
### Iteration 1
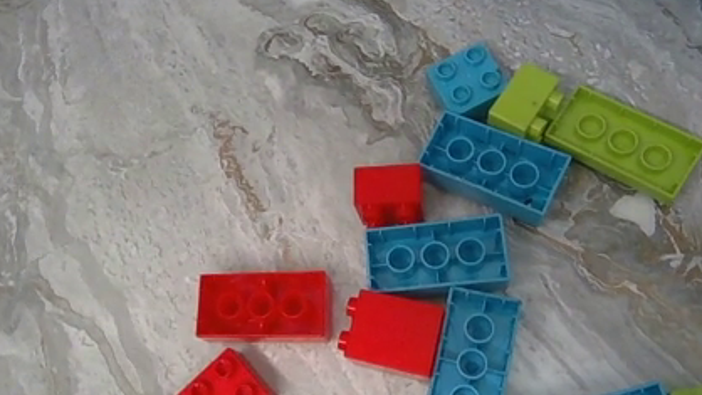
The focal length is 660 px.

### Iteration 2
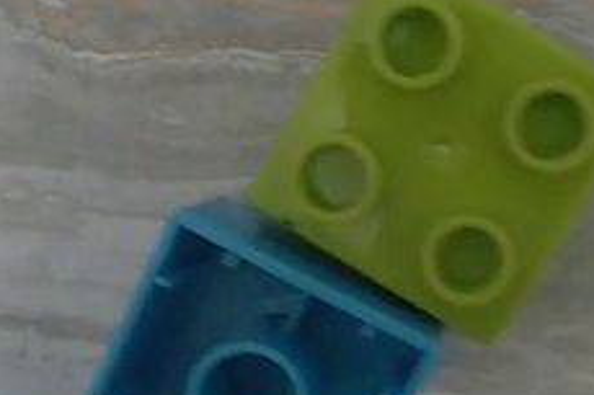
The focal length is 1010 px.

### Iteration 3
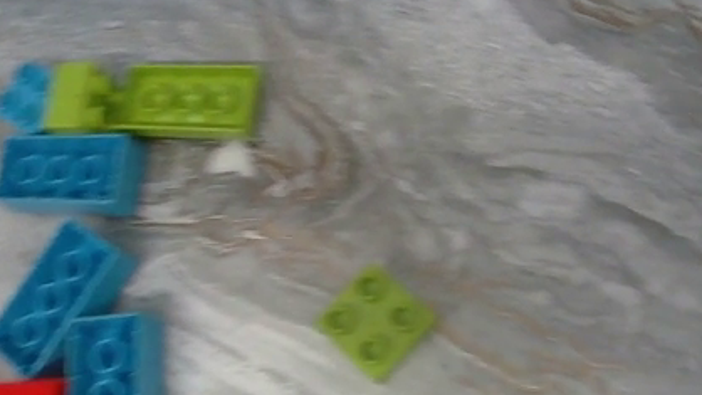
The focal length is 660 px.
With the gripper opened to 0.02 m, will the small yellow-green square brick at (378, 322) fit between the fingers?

no

